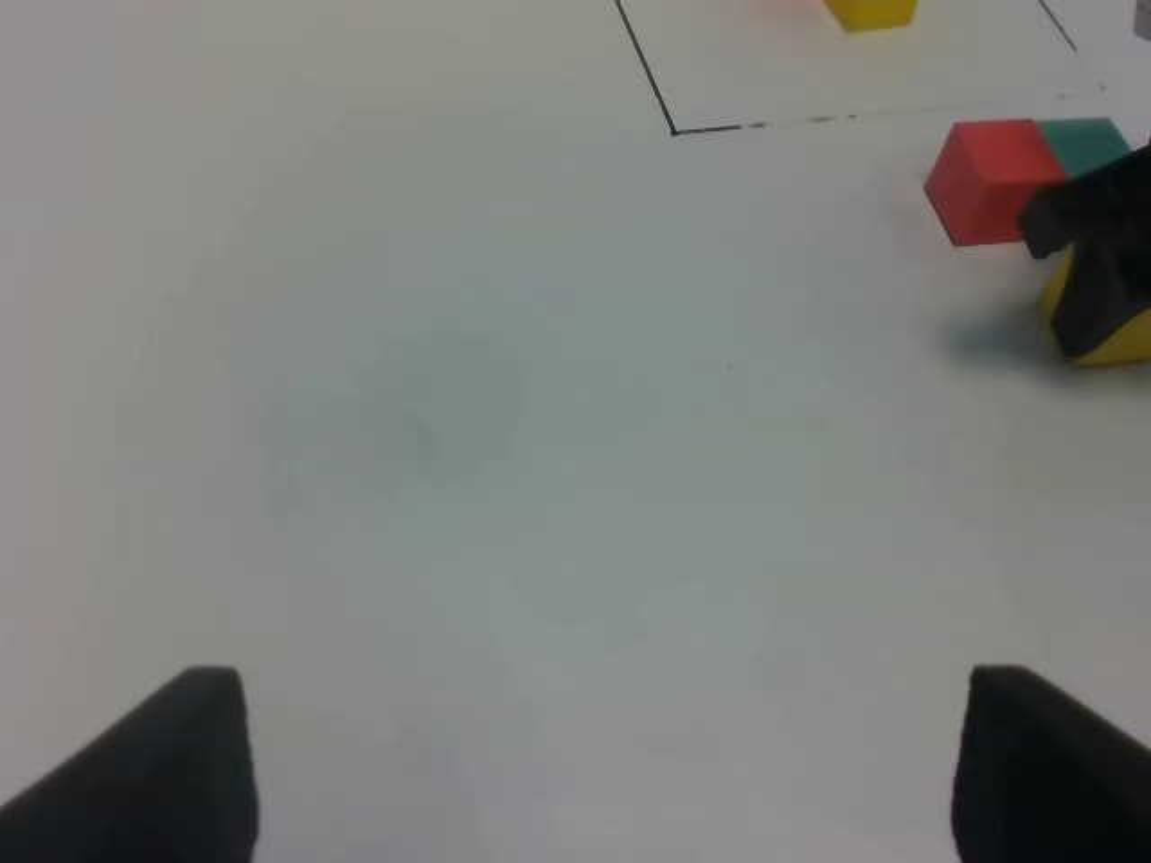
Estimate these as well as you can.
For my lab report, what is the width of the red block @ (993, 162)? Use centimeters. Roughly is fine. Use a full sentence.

The red block @ (993, 162) measures 6 centimeters across.

